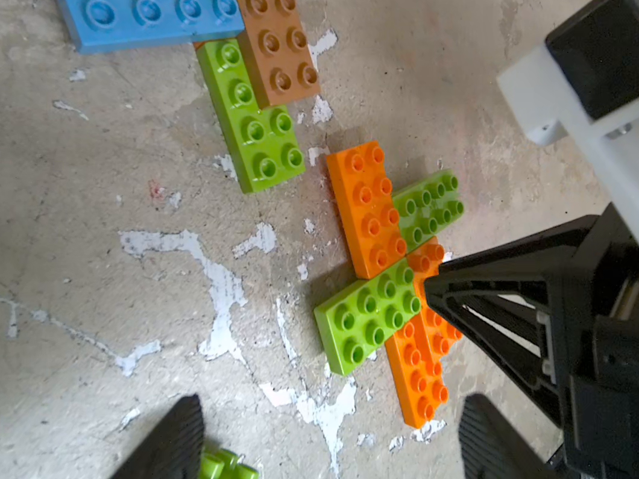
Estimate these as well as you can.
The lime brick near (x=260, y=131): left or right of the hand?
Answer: Left.
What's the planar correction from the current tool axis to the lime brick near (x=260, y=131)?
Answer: 0.035 m left and 0.028 m up.
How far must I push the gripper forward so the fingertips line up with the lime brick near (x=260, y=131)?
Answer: 0.110 m.
